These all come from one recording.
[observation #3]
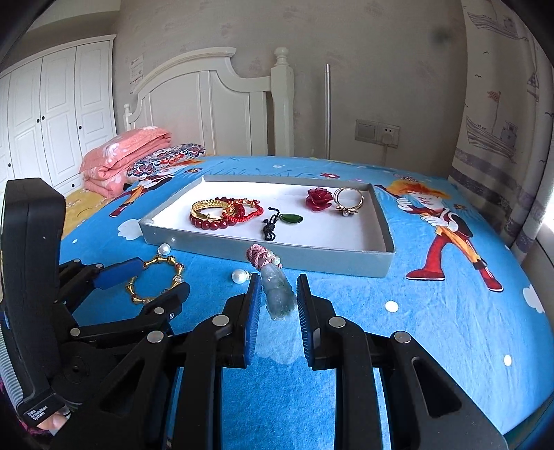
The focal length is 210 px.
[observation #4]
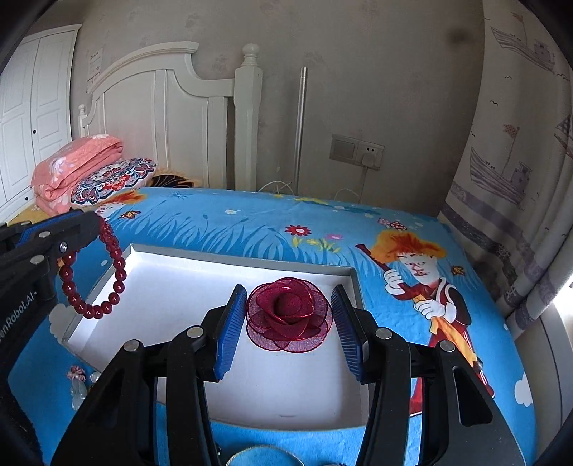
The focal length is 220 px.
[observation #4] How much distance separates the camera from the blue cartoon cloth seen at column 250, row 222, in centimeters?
Estimated at 37.2 centimeters.
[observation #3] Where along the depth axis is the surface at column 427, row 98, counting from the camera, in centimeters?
Close to 54.3 centimeters.
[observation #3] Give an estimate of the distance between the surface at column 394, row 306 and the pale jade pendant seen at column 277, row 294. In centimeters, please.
Roughly 11.6 centimeters.
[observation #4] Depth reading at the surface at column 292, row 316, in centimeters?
Its depth is about 10.0 centimeters.
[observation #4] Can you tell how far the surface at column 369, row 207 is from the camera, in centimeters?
Maybe 46.5 centimeters.
